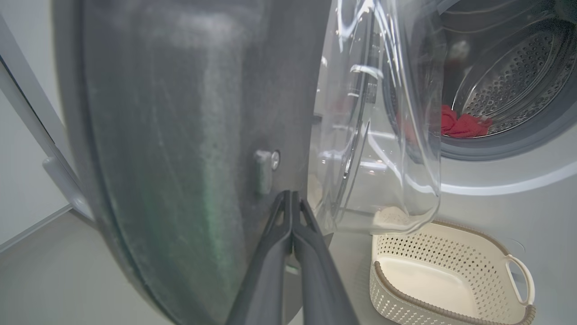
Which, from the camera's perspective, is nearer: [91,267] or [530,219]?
[530,219]

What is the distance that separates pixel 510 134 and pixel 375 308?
1.433ft

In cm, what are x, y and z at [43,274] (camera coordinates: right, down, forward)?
(-62.2, 29.2, 52.6)

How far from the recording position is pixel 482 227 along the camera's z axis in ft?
1.565

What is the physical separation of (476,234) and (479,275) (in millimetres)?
97

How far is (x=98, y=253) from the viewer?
583 mm

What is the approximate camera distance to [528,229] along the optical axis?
43.5 centimetres

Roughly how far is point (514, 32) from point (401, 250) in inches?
22.75

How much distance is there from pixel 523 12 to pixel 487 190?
398 millimetres

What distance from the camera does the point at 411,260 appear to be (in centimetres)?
55.3

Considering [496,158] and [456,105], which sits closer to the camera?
[496,158]

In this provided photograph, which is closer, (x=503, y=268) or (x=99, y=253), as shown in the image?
(x=503, y=268)

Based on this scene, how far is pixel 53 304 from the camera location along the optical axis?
46.9cm

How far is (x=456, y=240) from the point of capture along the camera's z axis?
50.0 cm

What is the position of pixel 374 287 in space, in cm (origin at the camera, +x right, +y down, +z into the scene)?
(16.7, 25.1, 43.0)

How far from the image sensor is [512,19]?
0.471 meters

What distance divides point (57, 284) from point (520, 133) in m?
1.053

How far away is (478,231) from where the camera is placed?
476 millimetres

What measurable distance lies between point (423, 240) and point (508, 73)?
455 mm

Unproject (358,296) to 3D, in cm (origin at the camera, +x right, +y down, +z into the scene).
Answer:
(15.7, 30.8, 49.4)

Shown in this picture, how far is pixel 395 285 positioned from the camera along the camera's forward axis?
1.665 ft
